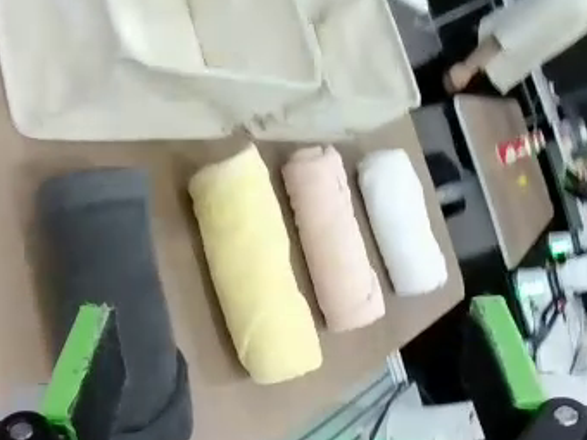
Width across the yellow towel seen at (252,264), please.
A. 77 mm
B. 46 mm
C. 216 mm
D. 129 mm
A. 77 mm
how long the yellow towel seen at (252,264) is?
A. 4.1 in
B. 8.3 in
B. 8.3 in
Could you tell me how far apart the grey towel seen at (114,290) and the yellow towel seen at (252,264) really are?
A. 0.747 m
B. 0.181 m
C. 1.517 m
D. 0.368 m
B. 0.181 m
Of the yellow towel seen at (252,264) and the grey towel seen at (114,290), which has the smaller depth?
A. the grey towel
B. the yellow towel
A. the grey towel
